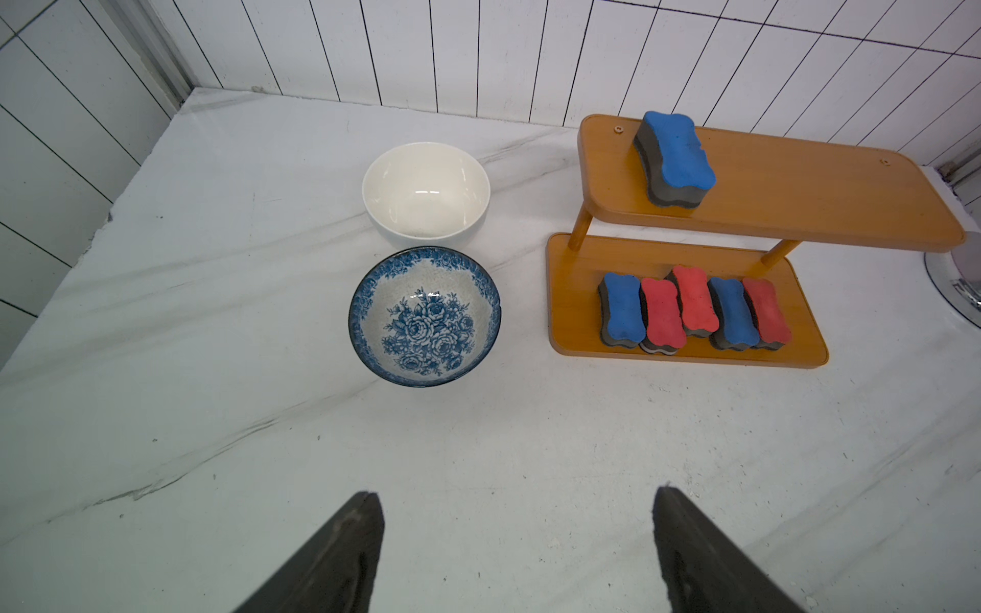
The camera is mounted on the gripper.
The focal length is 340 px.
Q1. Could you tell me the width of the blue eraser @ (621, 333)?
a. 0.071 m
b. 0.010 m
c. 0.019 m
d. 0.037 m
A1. d.

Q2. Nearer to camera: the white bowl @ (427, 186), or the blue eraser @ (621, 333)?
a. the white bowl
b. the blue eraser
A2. b.

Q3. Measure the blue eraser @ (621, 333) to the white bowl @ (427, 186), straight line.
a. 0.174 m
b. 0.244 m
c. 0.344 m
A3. b.

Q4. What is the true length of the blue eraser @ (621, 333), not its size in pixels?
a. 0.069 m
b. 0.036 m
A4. a.

